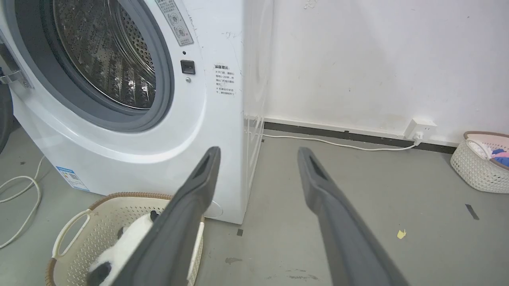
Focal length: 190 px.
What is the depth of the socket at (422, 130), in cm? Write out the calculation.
Real size ≈ 11.5 cm
Endpoints: (406, 128), (434, 132)
Size in the image = √((434 - 406)² + (132 - 128)²) = 28 px
Distance = focal length · real size / size in the image = 190 · 11.5 / 28 = 78.0 cm
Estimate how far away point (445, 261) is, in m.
0.531
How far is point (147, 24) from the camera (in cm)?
29.0
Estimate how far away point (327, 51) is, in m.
0.731
